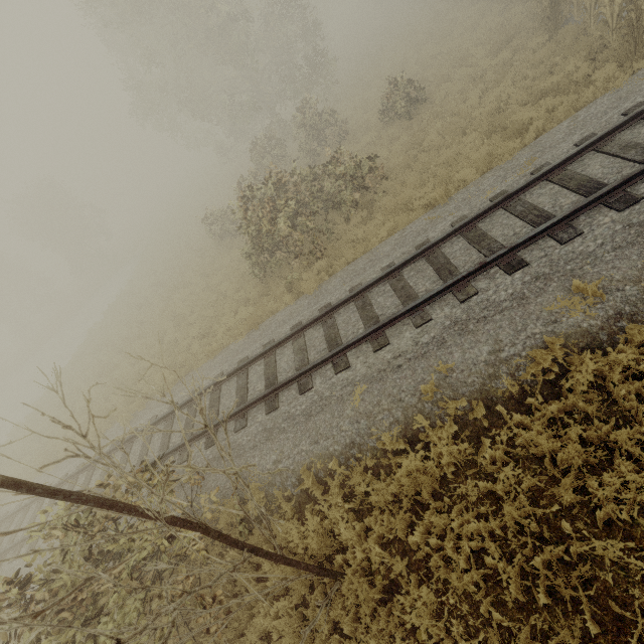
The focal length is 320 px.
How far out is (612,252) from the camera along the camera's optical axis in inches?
222

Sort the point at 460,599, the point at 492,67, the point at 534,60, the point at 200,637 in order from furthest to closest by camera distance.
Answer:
the point at 492,67 > the point at 534,60 > the point at 200,637 > the point at 460,599

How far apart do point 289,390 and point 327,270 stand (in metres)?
4.89

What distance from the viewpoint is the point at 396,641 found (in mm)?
4273

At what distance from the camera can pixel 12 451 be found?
19344mm

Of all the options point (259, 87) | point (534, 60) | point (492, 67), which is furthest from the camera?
point (259, 87)

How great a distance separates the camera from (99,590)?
15.9ft

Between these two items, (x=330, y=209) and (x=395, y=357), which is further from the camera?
(x=330, y=209)

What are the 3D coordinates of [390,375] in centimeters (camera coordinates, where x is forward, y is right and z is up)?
(674, 144, -113)

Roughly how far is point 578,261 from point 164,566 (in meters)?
8.62

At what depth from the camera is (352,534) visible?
5.50 meters

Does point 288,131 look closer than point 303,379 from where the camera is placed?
No

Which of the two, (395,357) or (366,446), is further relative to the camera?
(395,357)

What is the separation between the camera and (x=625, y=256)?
548 cm

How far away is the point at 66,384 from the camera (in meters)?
20.6

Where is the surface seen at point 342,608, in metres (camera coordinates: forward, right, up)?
(5.15, 0.33, -4.58)

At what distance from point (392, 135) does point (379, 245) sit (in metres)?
8.09

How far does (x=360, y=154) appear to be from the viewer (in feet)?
48.9

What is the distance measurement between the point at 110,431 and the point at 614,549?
15.2m

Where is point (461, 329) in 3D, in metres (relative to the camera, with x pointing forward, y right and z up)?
(6.39, 2.77, -0.15)

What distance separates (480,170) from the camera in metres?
9.45

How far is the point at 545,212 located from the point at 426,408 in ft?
15.7
